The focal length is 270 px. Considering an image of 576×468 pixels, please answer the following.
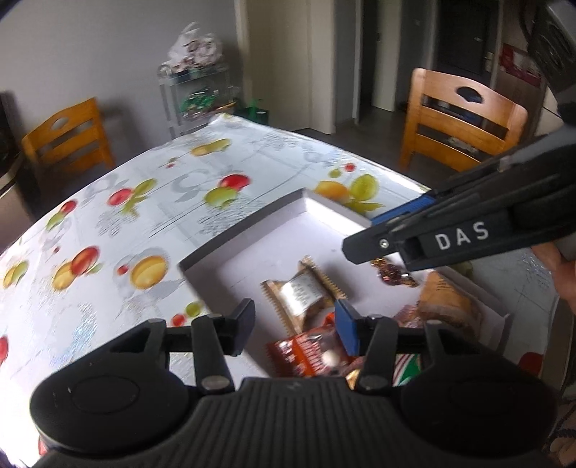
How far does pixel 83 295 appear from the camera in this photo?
277mm

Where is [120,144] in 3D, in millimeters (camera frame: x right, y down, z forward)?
(-926, -517, 1154)

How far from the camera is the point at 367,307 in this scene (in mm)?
260

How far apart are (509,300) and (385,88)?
11.130 ft

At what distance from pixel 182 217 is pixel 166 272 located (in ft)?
0.34

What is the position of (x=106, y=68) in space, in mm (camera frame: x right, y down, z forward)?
(-912, -844, 865)

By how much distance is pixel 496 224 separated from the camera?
0.06 meters

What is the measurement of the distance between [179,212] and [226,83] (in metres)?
1.21

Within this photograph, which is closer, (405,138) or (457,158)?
(457,158)

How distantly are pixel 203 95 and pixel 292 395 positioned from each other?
1.51 m

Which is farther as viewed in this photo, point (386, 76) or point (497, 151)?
point (386, 76)

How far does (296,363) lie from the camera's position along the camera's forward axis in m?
0.21

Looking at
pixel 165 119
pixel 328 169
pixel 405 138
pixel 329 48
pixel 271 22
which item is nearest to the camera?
pixel 328 169

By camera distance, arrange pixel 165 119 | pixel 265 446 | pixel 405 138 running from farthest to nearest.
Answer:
pixel 165 119 → pixel 405 138 → pixel 265 446

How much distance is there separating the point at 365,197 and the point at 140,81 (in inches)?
52.95

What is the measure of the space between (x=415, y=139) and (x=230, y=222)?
821 mm

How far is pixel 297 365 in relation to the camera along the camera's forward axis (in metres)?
0.20

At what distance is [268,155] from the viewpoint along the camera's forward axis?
49.0 cm

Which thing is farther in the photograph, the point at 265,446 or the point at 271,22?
the point at 271,22

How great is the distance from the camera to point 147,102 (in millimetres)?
1139

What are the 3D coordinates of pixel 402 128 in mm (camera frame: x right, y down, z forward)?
(1198, -1209, 2543)

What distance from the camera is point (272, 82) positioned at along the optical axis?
1.91 m

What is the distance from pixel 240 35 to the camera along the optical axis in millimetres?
1266
